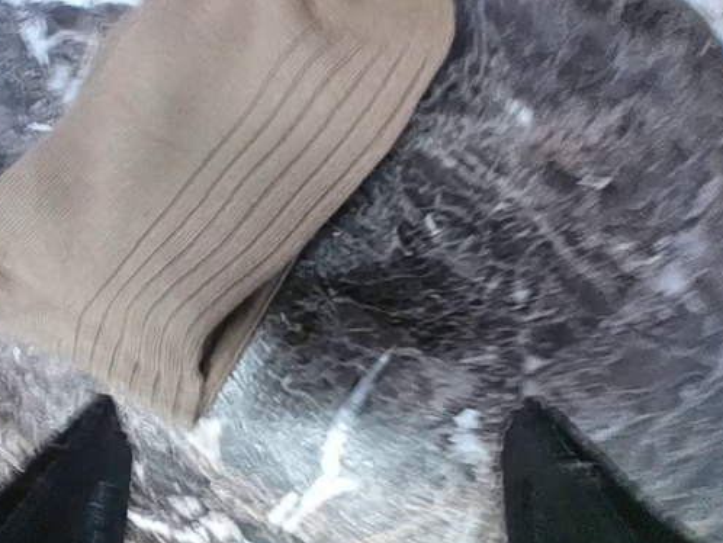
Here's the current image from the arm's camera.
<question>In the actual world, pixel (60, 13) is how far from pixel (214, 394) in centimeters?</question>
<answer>13.4 cm</answer>
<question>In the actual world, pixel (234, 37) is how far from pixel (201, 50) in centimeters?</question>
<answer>0.9 cm</answer>
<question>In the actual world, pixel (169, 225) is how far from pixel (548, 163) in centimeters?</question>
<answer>10.5 cm</answer>
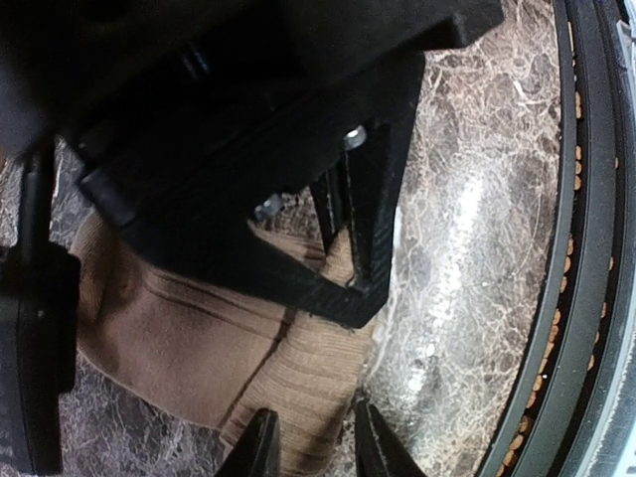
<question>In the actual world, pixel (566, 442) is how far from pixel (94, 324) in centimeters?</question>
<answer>21.3 cm</answer>
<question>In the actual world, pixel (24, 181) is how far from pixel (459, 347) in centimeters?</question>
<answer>14.2 cm</answer>
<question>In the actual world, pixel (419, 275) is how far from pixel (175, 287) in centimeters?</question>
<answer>9.2 cm</answer>
